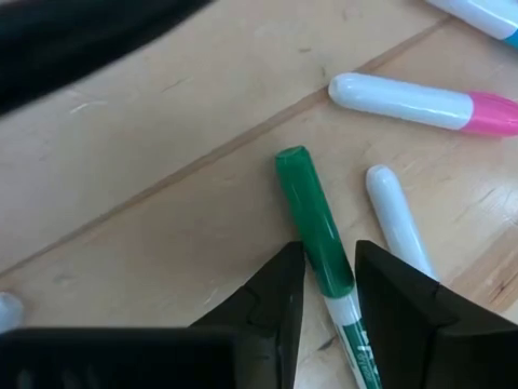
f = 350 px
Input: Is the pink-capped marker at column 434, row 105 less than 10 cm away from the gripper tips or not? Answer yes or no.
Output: Yes
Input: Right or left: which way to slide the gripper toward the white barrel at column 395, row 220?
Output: right
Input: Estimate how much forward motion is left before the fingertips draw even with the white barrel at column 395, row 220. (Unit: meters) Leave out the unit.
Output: 0.006
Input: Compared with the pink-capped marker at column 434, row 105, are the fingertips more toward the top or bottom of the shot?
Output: Bottom
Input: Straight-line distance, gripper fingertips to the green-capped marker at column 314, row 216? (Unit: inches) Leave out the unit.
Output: 0.7
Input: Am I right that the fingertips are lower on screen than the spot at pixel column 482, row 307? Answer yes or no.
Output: No
